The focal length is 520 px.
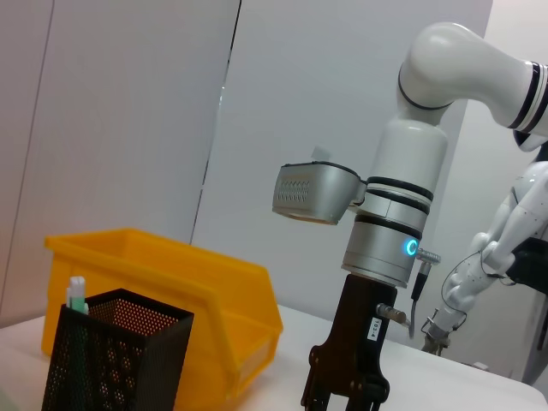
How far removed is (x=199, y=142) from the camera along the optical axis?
886 millimetres

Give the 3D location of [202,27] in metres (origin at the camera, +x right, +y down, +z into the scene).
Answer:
(-0.102, -0.279, 0.813)

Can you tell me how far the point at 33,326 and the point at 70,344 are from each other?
0.261m

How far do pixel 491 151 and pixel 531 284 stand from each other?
81.7cm

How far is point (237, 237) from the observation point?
917 mm

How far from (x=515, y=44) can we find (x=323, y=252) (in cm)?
208.0

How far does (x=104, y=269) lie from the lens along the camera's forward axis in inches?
19.06

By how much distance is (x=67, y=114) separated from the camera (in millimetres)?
590

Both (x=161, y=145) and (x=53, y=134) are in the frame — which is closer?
(x=53, y=134)

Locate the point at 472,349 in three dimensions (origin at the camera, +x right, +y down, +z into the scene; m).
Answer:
(1.002, 0.700, 2.585)

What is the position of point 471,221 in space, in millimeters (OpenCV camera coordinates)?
(987, 67, 2550)

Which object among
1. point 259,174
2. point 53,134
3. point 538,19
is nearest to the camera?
point 53,134

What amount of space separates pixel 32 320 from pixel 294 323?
1.224 feet

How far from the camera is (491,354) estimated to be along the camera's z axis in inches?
100.72

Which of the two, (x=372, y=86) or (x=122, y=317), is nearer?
(x=122, y=317)

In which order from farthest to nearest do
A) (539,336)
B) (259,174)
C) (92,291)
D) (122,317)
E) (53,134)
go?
(539,336), (259,174), (53,134), (92,291), (122,317)

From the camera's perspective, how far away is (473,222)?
254.6cm

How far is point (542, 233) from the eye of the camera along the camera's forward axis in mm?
1901

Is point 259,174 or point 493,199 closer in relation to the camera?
point 259,174

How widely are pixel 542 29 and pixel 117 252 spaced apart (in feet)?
8.079

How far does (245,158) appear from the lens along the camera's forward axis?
0.908 m

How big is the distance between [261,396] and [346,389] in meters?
0.143

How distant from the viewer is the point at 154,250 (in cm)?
60.9
